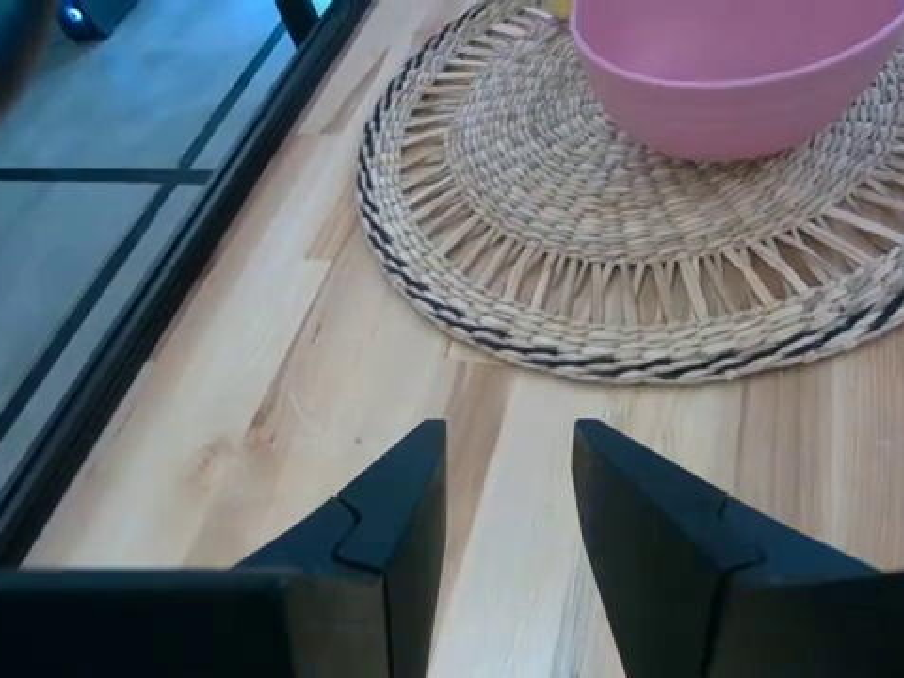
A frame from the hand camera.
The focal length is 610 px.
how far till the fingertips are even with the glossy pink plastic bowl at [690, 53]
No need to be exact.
29 centimetres
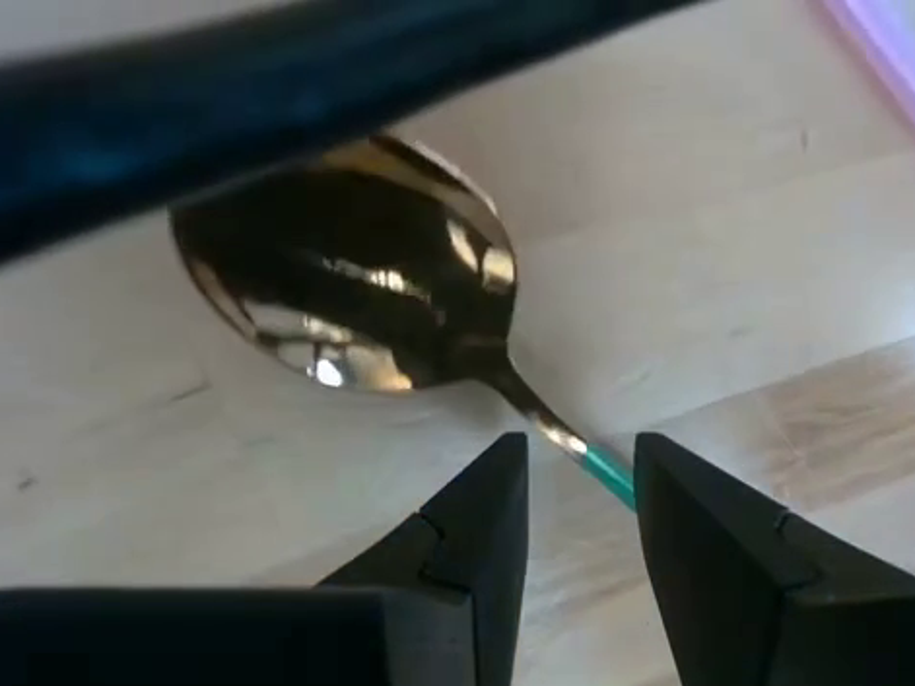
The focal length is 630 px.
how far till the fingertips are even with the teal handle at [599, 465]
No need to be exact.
2 centimetres
